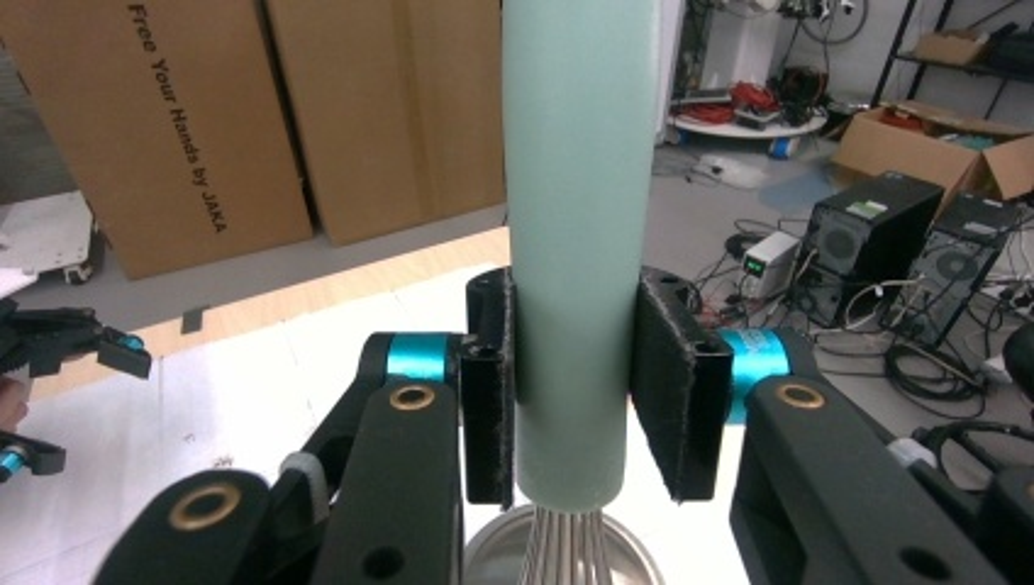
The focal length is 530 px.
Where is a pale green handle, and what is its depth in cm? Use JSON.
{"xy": [579, 42], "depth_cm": 7.5}
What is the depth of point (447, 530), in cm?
4.9
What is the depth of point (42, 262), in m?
1.797
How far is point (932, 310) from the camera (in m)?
1.382
